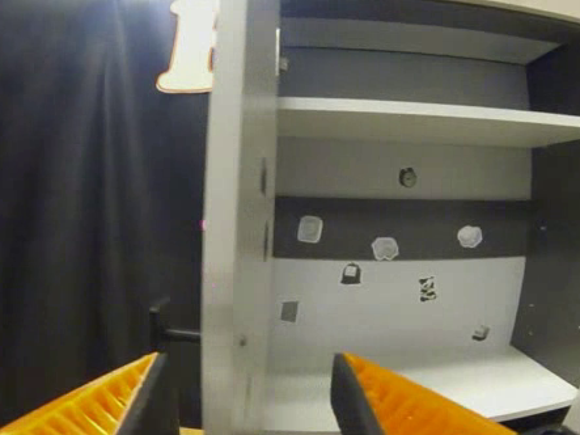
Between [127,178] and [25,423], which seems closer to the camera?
[25,423]

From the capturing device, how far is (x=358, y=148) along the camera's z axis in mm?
350

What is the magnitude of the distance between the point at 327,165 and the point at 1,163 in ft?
1.113

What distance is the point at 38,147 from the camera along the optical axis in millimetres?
408

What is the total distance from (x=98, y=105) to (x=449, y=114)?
41.0 centimetres

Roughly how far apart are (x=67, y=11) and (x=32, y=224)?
0.304 m

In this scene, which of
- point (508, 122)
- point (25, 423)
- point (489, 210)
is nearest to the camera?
point (25, 423)

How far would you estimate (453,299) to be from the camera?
37.2cm

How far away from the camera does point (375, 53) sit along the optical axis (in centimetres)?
33.0

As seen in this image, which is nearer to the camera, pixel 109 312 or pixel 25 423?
pixel 25 423

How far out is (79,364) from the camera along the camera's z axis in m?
0.444

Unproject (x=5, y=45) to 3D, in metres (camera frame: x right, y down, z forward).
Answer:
(-0.311, -0.208, 0.344)

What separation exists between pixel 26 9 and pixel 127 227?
32.1cm

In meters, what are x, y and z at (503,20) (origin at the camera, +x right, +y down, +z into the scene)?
(0.147, -0.142, 0.224)

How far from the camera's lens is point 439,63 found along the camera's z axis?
332mm

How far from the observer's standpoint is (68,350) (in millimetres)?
431

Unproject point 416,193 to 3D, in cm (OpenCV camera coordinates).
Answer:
(11.3, -2.2, 35.8)

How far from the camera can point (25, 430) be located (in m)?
0.076

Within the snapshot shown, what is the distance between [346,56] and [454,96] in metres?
0.105

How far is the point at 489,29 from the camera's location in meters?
0.246

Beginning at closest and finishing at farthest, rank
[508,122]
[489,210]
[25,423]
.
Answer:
[25,423]
[508,122]
[489,210]

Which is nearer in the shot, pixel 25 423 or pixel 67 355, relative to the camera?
pixel 25 423

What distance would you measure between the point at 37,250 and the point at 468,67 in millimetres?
492
